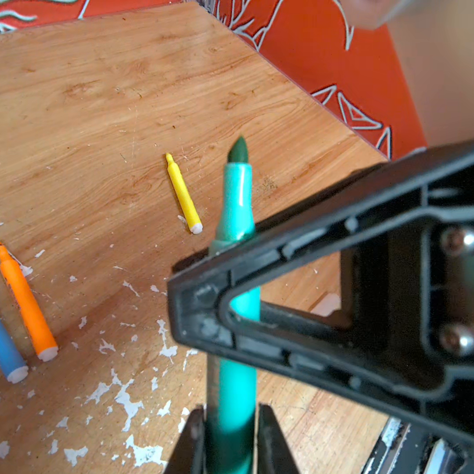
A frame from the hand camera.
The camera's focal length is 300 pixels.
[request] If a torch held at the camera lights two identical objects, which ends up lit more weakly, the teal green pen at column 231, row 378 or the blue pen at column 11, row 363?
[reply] the blue pen
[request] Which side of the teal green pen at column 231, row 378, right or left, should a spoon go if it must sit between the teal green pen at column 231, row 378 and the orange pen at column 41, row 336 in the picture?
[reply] left
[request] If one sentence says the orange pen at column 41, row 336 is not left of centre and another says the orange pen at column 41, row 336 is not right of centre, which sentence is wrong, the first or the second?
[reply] the first
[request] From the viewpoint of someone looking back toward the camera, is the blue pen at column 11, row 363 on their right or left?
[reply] right
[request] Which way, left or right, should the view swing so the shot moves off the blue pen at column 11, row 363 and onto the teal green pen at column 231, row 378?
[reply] right
